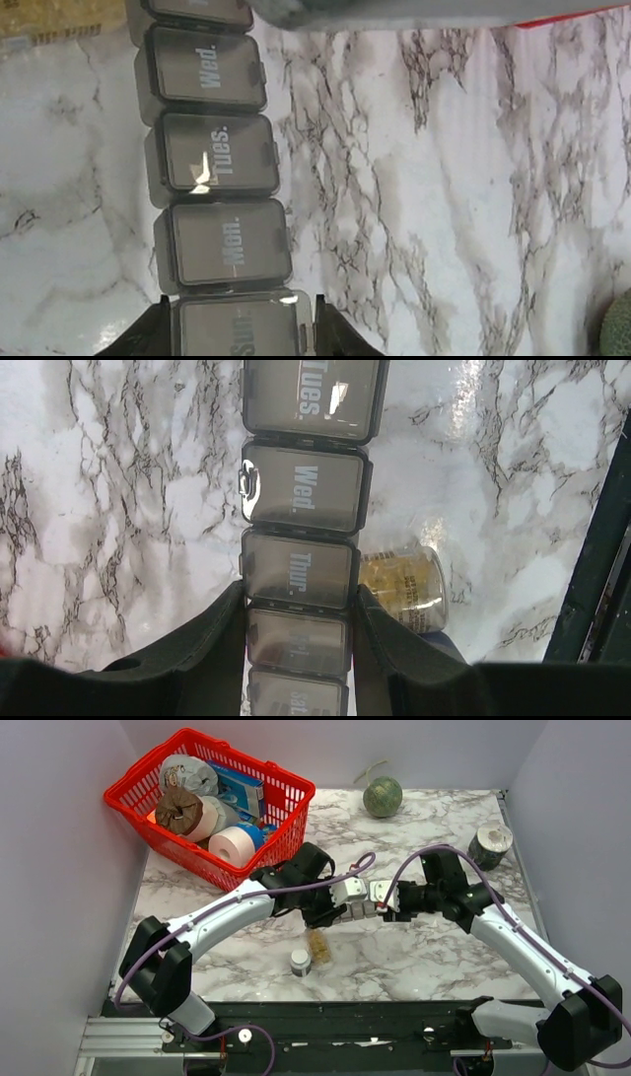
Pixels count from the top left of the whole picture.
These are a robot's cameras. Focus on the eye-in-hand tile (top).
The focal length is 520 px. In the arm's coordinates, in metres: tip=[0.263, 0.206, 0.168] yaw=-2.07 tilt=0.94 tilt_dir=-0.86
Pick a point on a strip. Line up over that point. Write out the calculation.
Strip: at (217, 155)
Spot straight below the gripper: (244, 318)
Gap right in the image ≈ -0.001 m
Gap up in the image ≈ 0.048 m
Image right, in the arm's axes = (cos(yaw), sin(yaw)) = (cos(-2.07), sin(-2.07)) = (-0.479, -0.878)
Image up, in the arm's axes = (-sin(yaw), cos(yaw)) = (0.878, -0.479)
Move = gap right * image right + gap up * image up = -0.001 * (-0.479, -0.878) + 0.048 * (0.878, -0.479) = (0.043, -0.022) m
New position = tip + move = (0.263, 0.206) + (0.043, -0.022) = (0.306, 0.184) m
Distance to move = sqrt(0.043^2 + (-0.022)^2) = 0.048 m
Lined up to begin with (within 0.02 m)? 0.048 >= 0.02, so no
